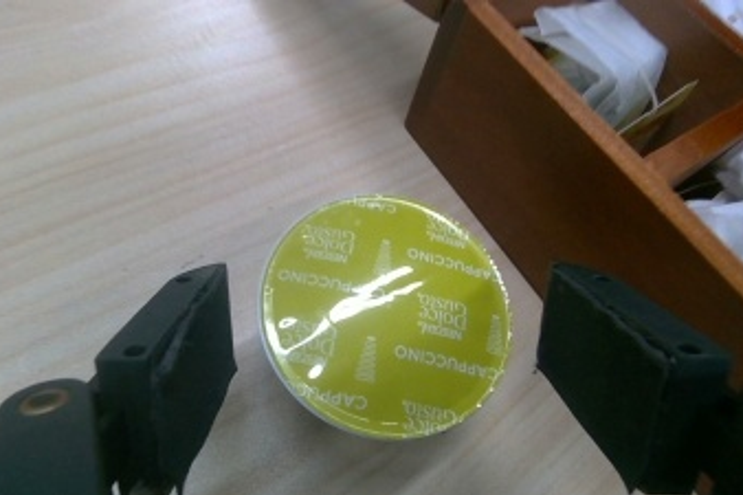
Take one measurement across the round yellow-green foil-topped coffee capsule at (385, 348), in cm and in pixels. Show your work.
Physical size ≈ 5.1 cm
Edge pixels: (385, 196), (385, 438)
Size in pixels = 438 − 196 = 242 px
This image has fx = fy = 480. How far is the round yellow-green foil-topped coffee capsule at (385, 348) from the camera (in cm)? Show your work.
Depth = focal length × physical size / size in pixels = 480 × 5.1 / 242 = 10.1 cm
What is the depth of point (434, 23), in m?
0.193
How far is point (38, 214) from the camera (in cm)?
13.4
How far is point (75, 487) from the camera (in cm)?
4.9
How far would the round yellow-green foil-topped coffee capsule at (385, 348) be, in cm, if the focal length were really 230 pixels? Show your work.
Depth = focal length × physical size / size in pixels = 230 × 5.1 / 242 = 4.8 cm
